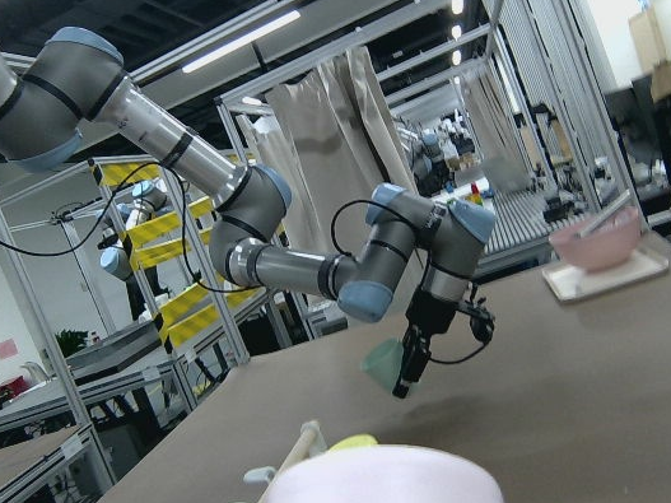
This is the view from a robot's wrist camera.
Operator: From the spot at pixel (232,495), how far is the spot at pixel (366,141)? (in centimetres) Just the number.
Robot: 149.0
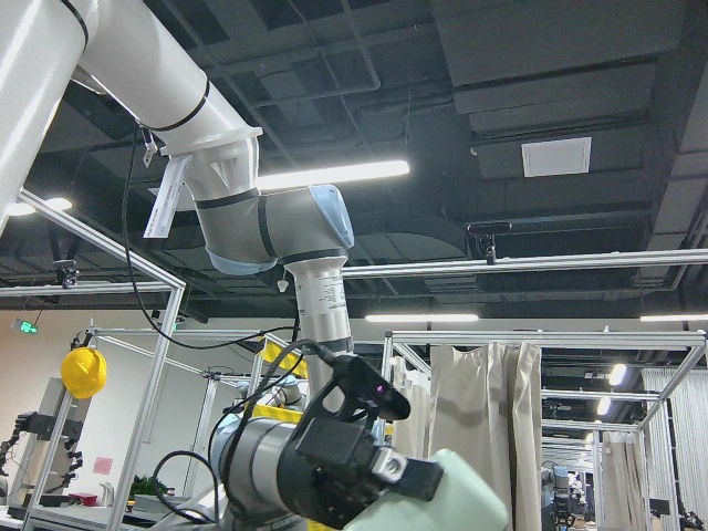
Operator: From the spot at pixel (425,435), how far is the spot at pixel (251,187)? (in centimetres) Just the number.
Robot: 167.6
